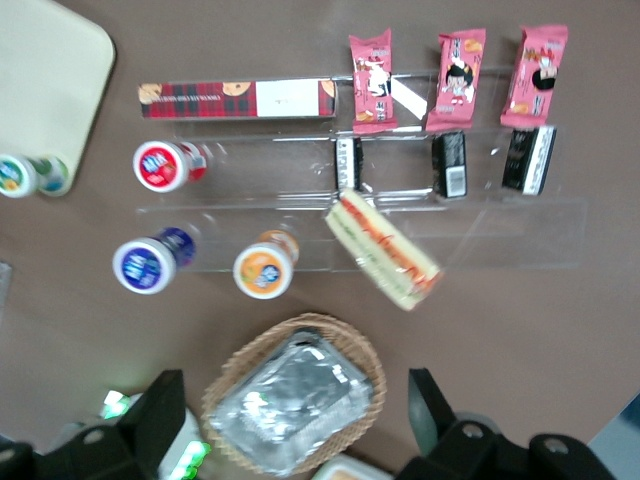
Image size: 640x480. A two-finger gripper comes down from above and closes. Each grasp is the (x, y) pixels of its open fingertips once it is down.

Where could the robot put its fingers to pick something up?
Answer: [[242, 77], [245, 129]]

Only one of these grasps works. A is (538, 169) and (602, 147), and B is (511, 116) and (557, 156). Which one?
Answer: B

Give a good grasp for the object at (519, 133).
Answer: [[518, 200], [536, 123]]

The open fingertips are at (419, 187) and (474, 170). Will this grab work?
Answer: Yes

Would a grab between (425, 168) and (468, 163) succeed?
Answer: Yes

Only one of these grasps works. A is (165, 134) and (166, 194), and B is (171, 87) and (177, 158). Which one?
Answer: A

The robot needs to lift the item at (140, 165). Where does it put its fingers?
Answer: [[163, 132], [175, 198]]

